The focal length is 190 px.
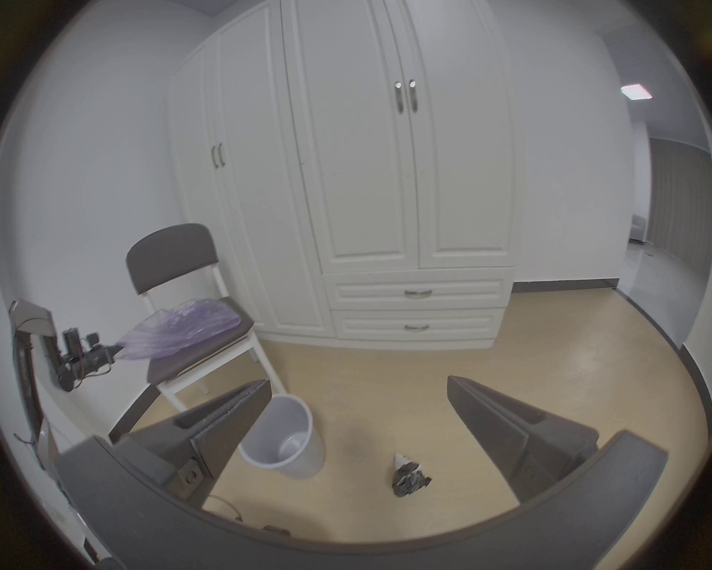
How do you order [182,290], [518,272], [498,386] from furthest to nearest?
[518,272]
[182,290]
[498,386]

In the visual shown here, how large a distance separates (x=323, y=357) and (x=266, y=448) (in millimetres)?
530

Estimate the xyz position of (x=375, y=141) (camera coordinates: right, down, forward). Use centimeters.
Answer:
(6.5, -47.4, 53.8)

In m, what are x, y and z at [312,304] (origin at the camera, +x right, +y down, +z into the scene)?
(-0.207, 0.089, 0.909)

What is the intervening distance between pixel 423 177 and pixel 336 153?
0.307 m

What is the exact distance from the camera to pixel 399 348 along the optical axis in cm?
93.5

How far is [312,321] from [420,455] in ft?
2.449

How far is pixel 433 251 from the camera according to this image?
67.4 cm

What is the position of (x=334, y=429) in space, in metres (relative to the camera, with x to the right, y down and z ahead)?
(-0.081, 0.540, 0.617)

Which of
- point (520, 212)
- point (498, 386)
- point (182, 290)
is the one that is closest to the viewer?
point (520, 212)

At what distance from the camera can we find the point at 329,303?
2.889ft

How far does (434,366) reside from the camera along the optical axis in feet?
2.664

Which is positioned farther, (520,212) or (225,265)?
(225,265)

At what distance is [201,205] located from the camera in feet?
2.537

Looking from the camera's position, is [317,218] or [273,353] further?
[273,353]

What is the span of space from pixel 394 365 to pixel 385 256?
511 mm

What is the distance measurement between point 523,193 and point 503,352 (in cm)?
73.1

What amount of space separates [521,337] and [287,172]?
138.2 centimetres

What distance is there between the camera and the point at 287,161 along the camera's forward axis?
24.33 inches

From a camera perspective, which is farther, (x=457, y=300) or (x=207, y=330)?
(x=457, y=300)

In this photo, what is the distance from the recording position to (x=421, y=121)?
1.562ft

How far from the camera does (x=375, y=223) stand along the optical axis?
2.207 feet

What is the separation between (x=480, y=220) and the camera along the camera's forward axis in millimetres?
581
